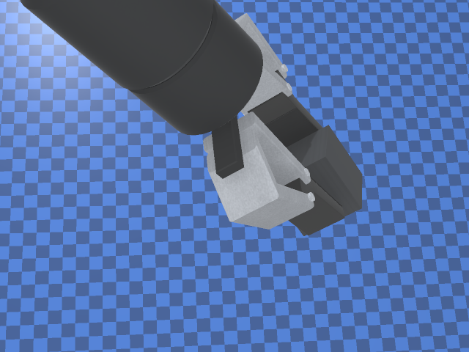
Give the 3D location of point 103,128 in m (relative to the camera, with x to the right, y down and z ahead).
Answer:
(-0.106, -0.038, 0.654)

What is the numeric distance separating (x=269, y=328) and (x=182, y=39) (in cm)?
33.7

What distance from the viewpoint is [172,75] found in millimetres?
339

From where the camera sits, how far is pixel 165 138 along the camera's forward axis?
656 mm

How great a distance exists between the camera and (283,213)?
37.2 centimetres

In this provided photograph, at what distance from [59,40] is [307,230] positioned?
0.343 metres

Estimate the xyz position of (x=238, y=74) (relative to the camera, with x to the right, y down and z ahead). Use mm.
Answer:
(2, -44, 352)

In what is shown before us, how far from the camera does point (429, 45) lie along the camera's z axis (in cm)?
70.5

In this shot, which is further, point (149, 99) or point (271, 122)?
point (271, 122)

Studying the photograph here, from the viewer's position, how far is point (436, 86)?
69.2cm

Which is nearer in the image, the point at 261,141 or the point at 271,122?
the point at 261,141

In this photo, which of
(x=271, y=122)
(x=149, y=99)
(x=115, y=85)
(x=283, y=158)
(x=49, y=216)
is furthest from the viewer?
(x=115, y=85)

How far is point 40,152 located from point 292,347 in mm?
249

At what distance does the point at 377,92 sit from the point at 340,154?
0.860 feet

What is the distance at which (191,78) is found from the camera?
34.0 cm

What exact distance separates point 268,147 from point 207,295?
0.269m

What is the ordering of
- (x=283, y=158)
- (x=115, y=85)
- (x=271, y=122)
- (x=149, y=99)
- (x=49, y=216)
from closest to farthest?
(x=149, y=99)
(x=283, y=158)
(x=271, y=122)
(x=49, y=216)
(x=115, y=85)

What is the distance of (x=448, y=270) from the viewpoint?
2.102 feet

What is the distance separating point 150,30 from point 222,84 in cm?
4.5

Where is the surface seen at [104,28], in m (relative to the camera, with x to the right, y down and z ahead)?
(-0.050, -0.057, 0.312)

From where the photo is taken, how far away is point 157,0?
0.315 m

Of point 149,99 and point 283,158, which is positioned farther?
point 283,158

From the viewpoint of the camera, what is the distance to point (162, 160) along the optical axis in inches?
25.57
